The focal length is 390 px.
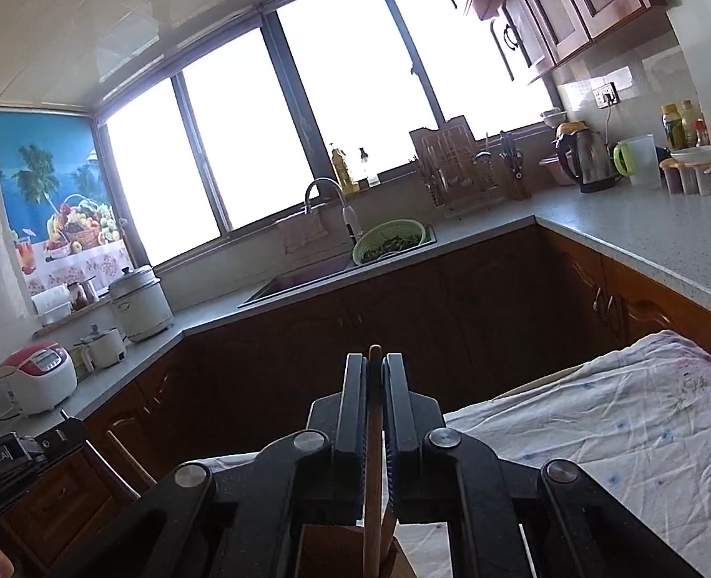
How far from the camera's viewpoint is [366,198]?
1.784 meters

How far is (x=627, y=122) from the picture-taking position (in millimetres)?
1127

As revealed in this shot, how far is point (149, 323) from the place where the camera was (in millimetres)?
1595

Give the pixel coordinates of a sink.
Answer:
(299, 283)

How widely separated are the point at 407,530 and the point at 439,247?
3.409 feet

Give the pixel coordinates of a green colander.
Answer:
(393, 243)

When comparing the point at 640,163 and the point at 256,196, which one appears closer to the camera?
the point at 640,163

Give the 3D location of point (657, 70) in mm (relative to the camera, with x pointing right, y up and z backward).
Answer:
(972, 690, -798)

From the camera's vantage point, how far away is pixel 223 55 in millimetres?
1893

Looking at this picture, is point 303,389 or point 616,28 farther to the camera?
point 303,389

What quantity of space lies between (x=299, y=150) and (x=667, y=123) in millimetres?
1757

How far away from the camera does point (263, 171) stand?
2.064 meters

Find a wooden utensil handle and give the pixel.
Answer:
(374, 461)

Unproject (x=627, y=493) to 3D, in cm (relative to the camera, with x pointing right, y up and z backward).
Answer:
(24.1, -19.0, -24.5)

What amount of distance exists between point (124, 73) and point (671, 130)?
2811 mm

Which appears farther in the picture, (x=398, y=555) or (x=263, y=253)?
(x=263, y=253)

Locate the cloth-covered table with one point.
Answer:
(674, 461)

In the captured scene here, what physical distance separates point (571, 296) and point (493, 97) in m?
1.242

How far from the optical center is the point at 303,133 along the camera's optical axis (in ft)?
6.395

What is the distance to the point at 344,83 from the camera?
1.853m

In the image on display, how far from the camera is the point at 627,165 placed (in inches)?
36.11
